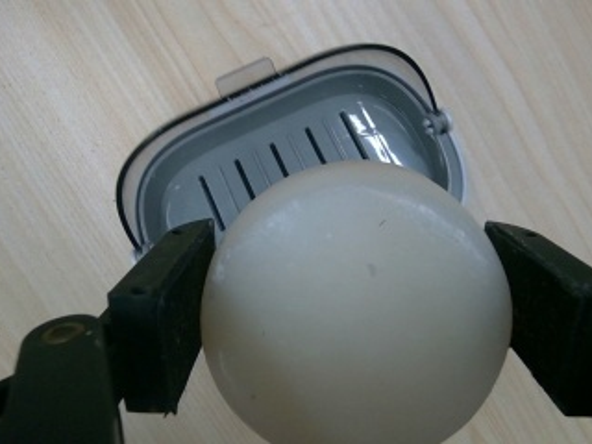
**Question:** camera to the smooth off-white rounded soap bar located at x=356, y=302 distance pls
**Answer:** It's roughly 77 mm from the lens.

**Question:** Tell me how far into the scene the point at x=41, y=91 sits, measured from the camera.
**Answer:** Depth: 194 mm.

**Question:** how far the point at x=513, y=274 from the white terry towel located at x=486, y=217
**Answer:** I can't answer that: there isn't a white terry towel in the photo.

